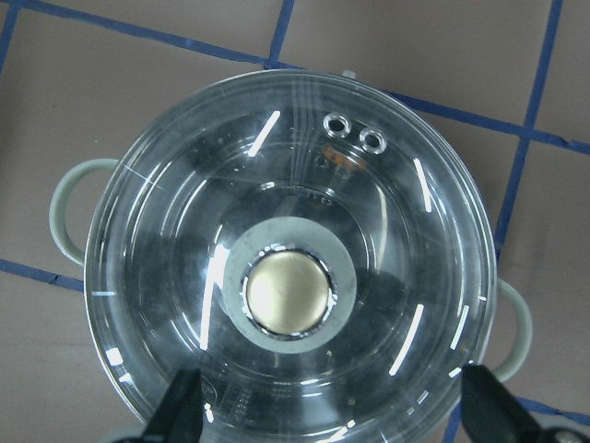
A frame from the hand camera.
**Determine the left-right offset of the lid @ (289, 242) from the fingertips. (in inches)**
left: 0.6 in

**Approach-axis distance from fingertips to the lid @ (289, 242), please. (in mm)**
52 mm

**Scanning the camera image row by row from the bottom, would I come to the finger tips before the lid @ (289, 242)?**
yes

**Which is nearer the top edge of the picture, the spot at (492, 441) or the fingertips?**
the fingertips

